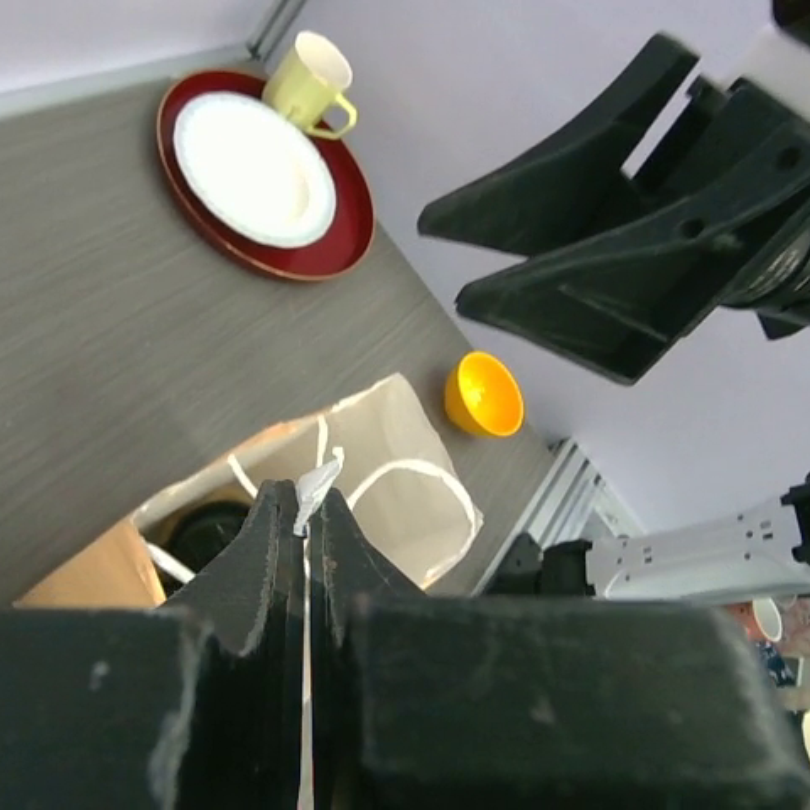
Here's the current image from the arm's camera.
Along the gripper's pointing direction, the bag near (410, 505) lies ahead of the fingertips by 15 cm.
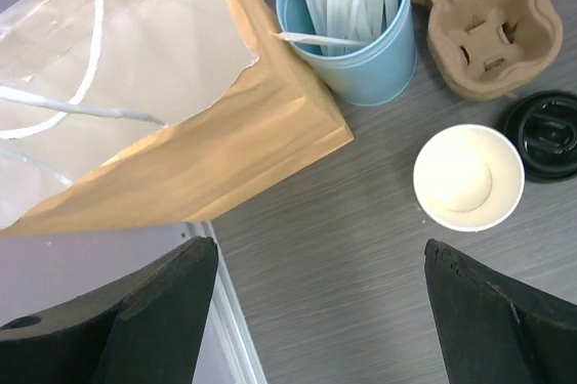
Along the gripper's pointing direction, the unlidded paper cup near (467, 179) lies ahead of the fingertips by 15 cm.
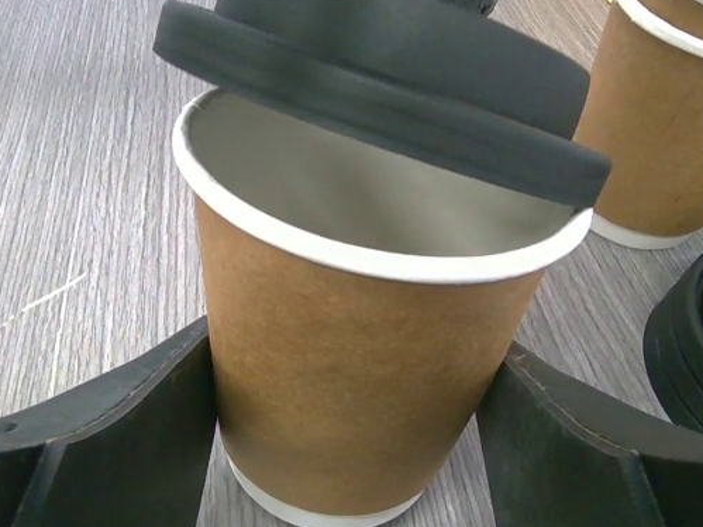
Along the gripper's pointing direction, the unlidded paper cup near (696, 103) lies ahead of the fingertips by 7 cm.
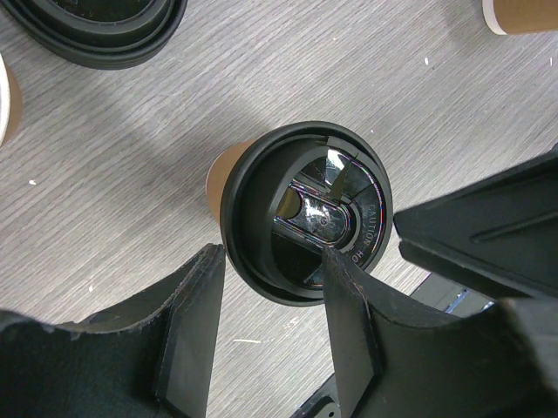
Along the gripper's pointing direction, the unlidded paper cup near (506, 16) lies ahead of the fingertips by 23 cm.
